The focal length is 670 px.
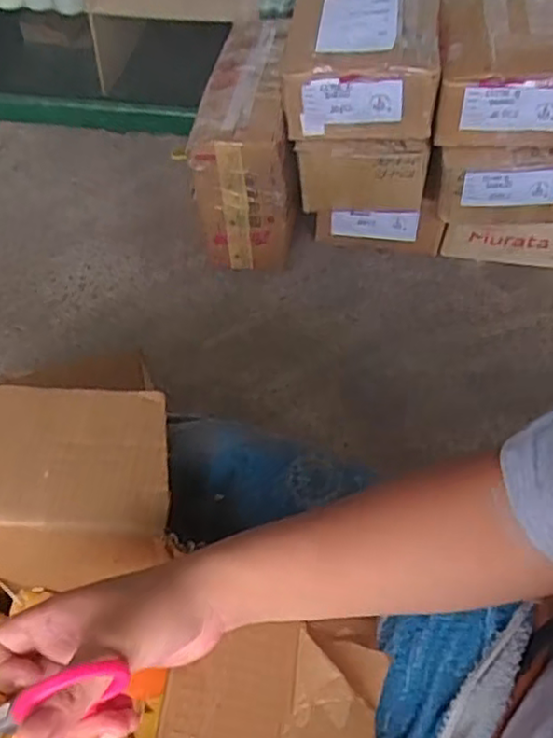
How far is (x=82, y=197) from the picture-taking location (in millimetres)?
1493

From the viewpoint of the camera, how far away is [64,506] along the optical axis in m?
0.422

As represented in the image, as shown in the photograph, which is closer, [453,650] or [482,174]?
[453,650]

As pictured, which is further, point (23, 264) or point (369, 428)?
point (23, 264)

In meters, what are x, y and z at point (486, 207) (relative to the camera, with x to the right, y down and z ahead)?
(0.401, -0.310, 1.300)

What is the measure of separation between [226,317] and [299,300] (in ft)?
0.510

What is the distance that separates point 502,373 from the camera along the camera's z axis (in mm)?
1281

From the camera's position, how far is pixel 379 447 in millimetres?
1162

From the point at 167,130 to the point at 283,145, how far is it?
1.718ft

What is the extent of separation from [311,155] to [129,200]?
18.06 inches

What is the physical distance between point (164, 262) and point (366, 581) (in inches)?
44.16

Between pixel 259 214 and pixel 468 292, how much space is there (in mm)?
464

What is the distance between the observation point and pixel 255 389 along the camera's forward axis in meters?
1.192

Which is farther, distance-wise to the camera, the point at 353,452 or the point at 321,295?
the point at 321,295

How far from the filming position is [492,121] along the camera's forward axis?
3.996 feet

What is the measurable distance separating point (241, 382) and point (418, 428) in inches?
12.72

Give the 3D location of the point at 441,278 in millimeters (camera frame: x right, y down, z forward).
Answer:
(338, -187, 1392)

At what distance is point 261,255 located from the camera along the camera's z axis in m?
1.344

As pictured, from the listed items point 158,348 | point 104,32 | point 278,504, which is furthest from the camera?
point 104,32

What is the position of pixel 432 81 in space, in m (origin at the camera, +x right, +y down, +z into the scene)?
(0.261, -0.484, 1.135)

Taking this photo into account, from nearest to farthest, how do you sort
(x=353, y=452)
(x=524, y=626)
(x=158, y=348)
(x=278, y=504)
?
(x=524, y=626) → (x=278, y=504) → (x=353, y=452) → (x=158, y=348)

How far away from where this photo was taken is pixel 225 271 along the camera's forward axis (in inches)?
53.74

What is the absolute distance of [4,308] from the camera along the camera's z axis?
1324 mm
